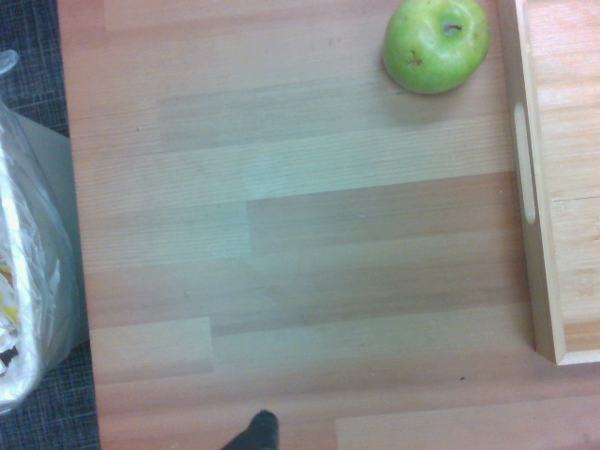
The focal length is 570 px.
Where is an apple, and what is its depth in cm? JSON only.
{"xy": [436, 44], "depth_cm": 40.6}
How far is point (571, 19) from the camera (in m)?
0.450
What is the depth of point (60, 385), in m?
1.100
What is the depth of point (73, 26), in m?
0.480
